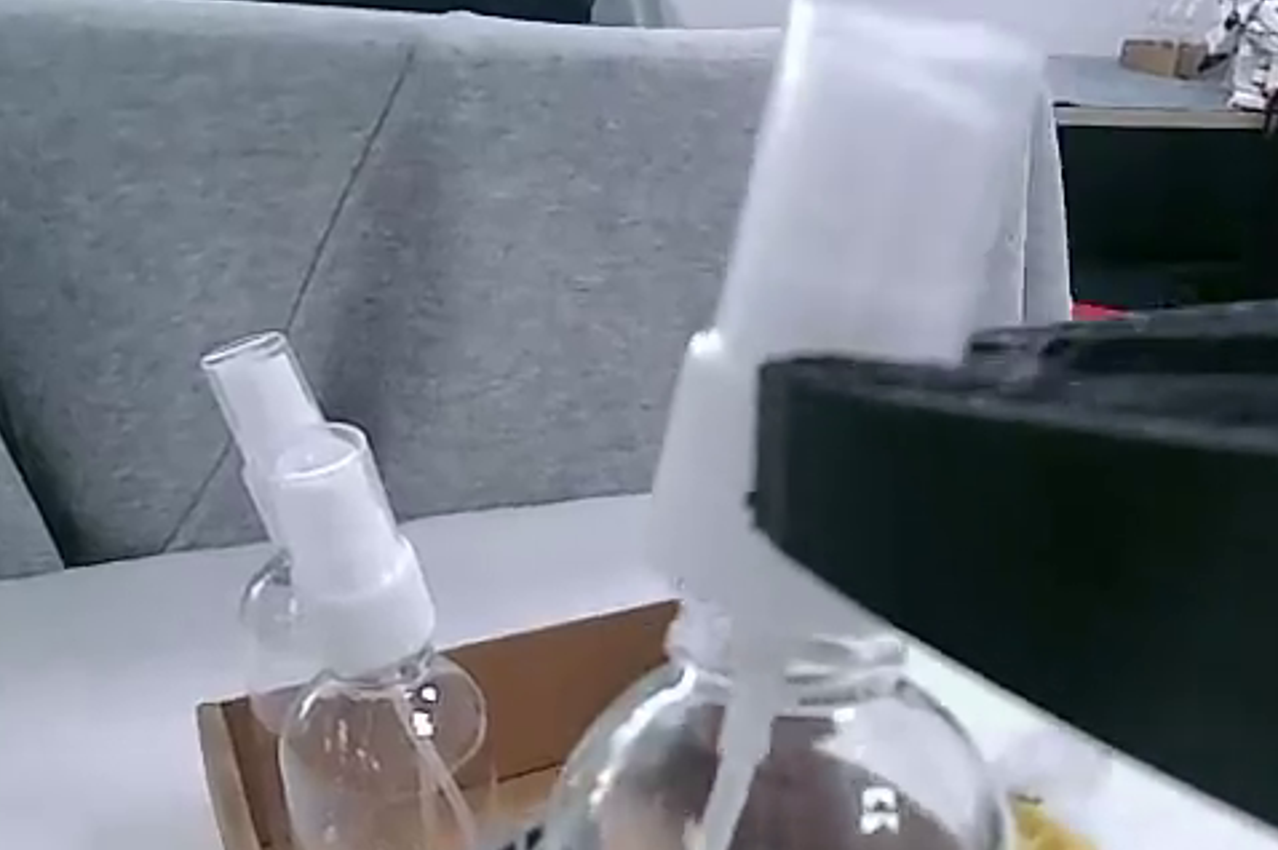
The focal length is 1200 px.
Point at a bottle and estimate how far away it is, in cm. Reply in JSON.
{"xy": [386, 752], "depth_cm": 25.0}
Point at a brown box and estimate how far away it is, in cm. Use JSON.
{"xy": [552, 677], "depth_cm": 36.5}
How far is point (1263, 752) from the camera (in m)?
0.06
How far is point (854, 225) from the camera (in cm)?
9.1
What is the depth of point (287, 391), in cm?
26.7
